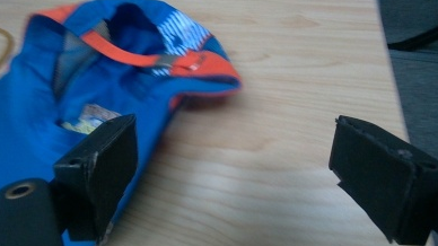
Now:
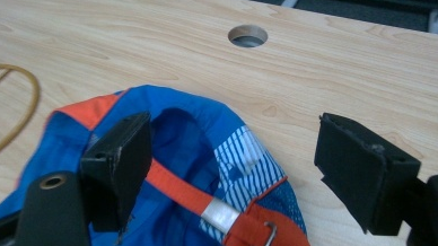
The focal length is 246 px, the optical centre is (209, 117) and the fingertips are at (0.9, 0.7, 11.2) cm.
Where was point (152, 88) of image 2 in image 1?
out of view
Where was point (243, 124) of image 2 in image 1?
[177, 9]
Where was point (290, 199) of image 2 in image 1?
[217, 46]
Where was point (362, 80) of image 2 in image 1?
out of view
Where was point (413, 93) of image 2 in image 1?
out of view
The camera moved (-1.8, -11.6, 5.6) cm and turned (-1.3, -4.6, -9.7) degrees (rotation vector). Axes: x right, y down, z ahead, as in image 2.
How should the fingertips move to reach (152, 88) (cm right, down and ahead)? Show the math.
Match in image 1: out of view, so can't triangulate
Depth by eye ≈ 19.1 cm
Right of the camera = (x - centre x) * depth / focal length = (152 - 209) * 19.1 / 246 = -4.4 cm
Down from the camera = (y - centre y) * depth / focal length = (88 - 117) * 19.1 / 246 = -2.3 cm
Offset = (right, down, depth) - fingertips = (-4.4, -2.3, 19.1) - (0.9, 0.7, 11.2) = (-5.3, -3.0, 7.9) cm
Would closing now pinch that exact spot? no
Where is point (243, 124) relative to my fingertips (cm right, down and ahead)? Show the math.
Match in image 1: (177, 9)
Lens distortion: small
With the camera's turn undone = (177, 9) rotated by (1.3, 4.6, 9.7) degrees = (216, 1)
Shift in y = 1 - 124 = -123 px
Pixels from centre = 1 - 117 = -116 px
Depth = (focal length * move down - pixels from centre * move ahead) / shift = (246 * (-11.6) - (-116) * 5.6) / (-123) = (-2853.6 - (-649.6)) / (-123) = -2204 / (-123) = 17.9 cm
Right of the camera = (x - centre x) * depth / focal length = (243 - 209) * 17.9 / 246 = 2.5 cm
Down from the camera = (y - centre y) * depth / focal length = (124 - 117) * 17.9 / 246 = 0.5 cm
Offset = (right, down, depth) - fingertips = (2.5, 0.5, 17.9) - (0.9, 0.7, 11.2) = (1.6, -0.2, 6.7) cm
Would closing now pinch that exact spot? no
